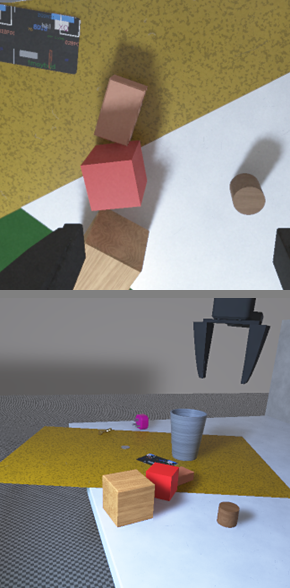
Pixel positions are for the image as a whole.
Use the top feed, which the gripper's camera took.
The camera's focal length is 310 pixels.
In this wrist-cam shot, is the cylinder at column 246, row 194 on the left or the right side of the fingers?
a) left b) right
b
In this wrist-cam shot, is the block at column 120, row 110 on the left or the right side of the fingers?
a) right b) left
b
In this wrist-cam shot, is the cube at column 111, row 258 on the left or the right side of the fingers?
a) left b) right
a
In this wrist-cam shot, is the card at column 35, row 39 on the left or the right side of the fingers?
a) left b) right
a
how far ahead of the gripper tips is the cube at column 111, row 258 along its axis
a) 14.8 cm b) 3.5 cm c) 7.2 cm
a
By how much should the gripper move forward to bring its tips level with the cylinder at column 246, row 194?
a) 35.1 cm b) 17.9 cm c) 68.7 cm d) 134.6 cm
b
